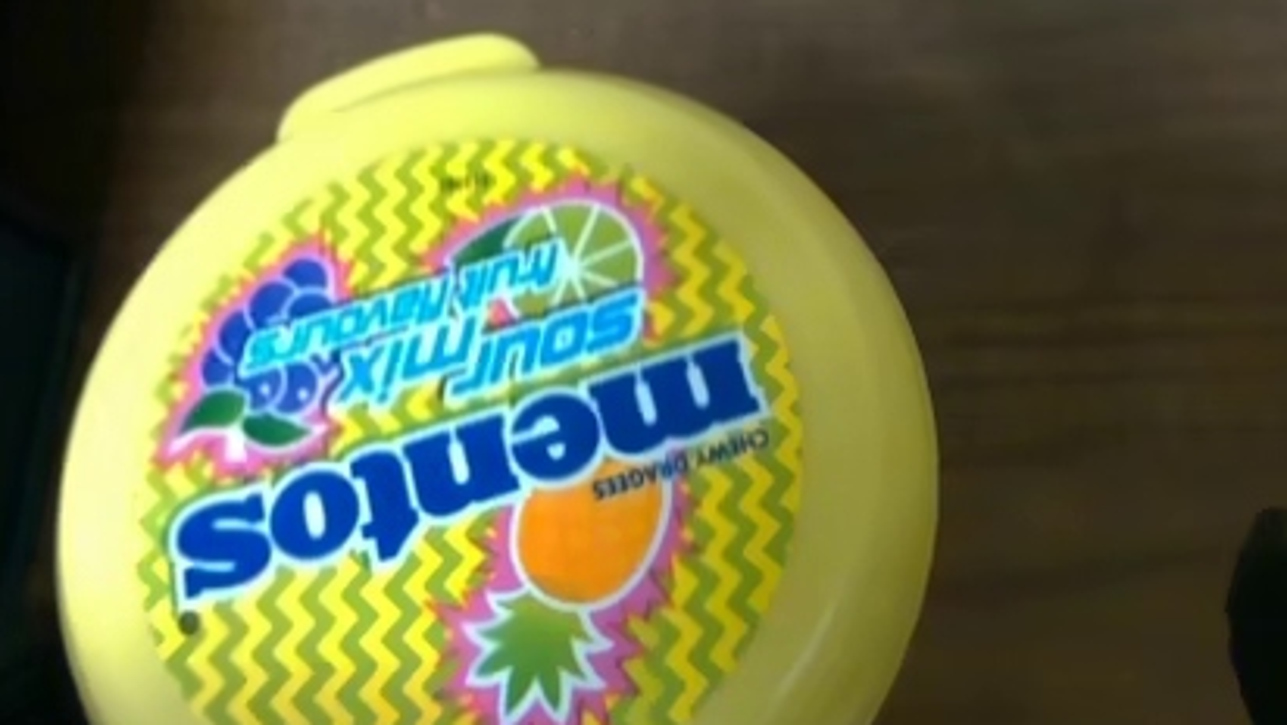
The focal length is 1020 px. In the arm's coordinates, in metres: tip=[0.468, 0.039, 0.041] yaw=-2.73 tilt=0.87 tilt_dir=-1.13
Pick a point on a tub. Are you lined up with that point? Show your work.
Tub: pixel (513, 476)
Spot straight below the gripper: (732, 593)
Offset right in the image ≈ -0.011 m
Offset up in the image ≈ 0.003 m
Image right, in the arm's axes = (cos(yaw), sin(yaw)) = (cos(-2.73), sin(-2.73)) = (-0.916, -0.400)
Image up, in the arm's axes = (-sin(yaw), cos(yaw)) = (0.400, -0.916)
Move = offset right · image right + offset up · image up = -0.011 · (-0.916, -0.400) + 0.003 · (0.400, -0.916) = (0.011, 0.002) m
Target = tip + move = (0.468, 0.039) + (0.011, 0.002) = (0.479, 0.041) m
Length of the move = √(0.011² + 0.002²) = 0.011 m
Lined up (within 0.02 m)? 0.011 < 0.02, so yes
